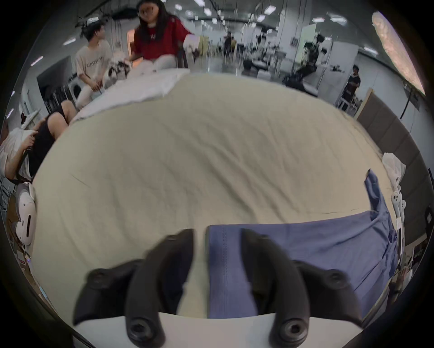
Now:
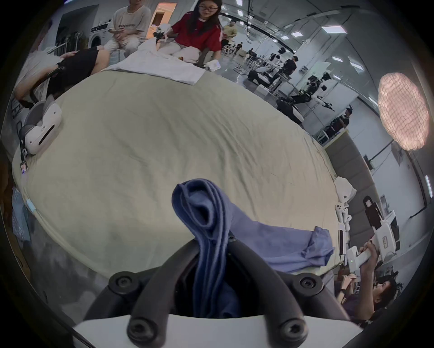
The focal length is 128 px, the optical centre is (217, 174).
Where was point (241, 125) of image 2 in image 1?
[250, 131]
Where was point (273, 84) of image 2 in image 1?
[272, 66]
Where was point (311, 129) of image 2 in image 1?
[329, 100]
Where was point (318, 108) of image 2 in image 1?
[326, 75]
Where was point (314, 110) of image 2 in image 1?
[324, 78]
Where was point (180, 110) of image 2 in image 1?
[135, 148]
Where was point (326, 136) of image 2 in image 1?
[345, 102]
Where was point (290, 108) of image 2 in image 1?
[300, 84]
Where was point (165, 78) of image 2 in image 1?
[128, 103]
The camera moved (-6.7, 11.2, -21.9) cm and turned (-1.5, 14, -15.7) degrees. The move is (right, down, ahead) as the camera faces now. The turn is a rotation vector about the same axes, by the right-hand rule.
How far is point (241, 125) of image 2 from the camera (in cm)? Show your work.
Match in image 1: (250, 131)
Lens distortion: small
Corrected for the turn = (250, 131) rotated by (1.5, -14, 15.7) degrees = (229, 135)
Disparity in x = 229 − 241 = -12 px
Pixels from centre = 229 − 217 = 12 px
Depth = (focal length × move right − pixels from centre × move ahead) / disparity = (128 × (-6.7) − 12 × (-21.9)) / (-12) = (-857.6 − (-262.8)) / (-12) = -594.8 / (-12) = 49.6 cm
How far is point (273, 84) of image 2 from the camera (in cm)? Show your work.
Match in image 1: (272, 66)
Lens distortion: too large to triangulate
Depth by eye ≈ 331.7 cm
